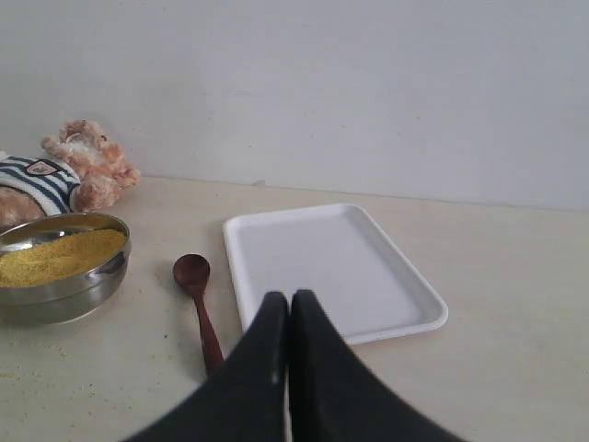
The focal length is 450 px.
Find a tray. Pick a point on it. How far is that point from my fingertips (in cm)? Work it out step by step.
Where the fingertips would meet: at (290, 322), depth ≈ 12.0 cm
Tray: at (329, 249), depth ≈ 56.4 cm
Ahead = object depth - fingertip depth = 56.4 - 12.0 = 44.4 cm
Right of the fingertips ≈ 4.7 cm
Down from the fingertips ≈ 2.7 cm
Total distance = √(ahead² + right² + down²) = √(44.4² + 4.7² + 2.7²) = 44.7 cm
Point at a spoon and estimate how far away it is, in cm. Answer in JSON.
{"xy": [190, 272], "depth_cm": 49.9}
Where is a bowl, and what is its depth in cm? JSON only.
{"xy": [64, 299], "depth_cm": 40.5}
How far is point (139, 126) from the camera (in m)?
0.741
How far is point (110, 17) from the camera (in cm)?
66.4
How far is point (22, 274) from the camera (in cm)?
43.4
